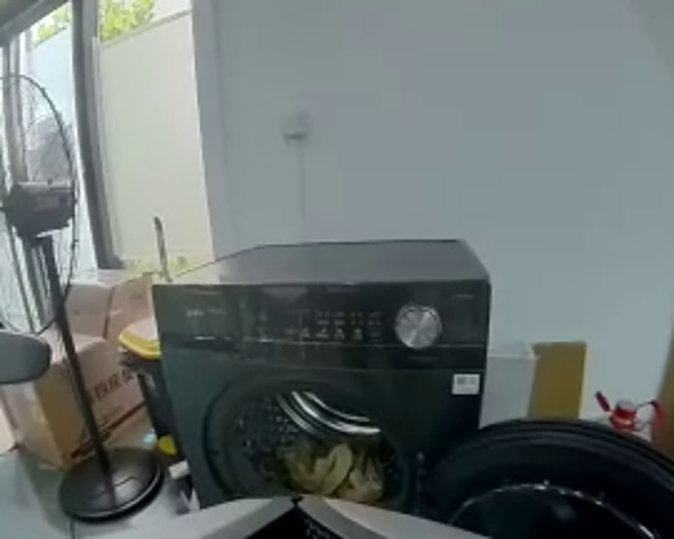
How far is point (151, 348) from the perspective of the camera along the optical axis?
1.143m

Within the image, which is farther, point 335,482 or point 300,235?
point 300,235

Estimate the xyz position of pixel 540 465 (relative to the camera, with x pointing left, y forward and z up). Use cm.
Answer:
(-25.1, 39.1, -22.9)

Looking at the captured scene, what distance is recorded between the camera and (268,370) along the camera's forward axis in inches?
23.53

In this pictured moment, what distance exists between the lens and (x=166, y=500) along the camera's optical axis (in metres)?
1.070

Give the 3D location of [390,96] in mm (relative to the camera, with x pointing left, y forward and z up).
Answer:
(-173, 1166, 552)

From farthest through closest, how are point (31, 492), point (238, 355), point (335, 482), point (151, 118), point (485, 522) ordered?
point (151, 118), point (31, 492), point (335, 482), point (238, 355), point (485, 522)

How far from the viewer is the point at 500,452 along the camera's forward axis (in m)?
0.427

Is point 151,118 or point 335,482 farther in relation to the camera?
point 151,118

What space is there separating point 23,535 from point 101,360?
2.418 feet

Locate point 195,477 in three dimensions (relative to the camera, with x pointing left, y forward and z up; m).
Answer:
(0.311, 0.719, -0.458)

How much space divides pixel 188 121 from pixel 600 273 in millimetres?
1775

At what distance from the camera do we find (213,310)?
606 millimetres

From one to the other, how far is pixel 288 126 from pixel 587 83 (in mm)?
960

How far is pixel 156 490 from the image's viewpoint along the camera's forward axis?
3.614 feet

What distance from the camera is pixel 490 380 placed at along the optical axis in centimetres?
104.9

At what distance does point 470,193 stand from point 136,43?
178.2 centimetres

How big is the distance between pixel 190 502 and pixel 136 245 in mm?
1392

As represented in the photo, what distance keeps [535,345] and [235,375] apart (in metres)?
1.002

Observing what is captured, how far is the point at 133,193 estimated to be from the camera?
6.026 feet

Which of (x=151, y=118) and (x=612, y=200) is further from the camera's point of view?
(x=151, y=118)

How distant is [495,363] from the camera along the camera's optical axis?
1.038 metres

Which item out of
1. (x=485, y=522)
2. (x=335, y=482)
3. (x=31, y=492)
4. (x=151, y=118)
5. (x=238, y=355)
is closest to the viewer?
(x=485, y=522)
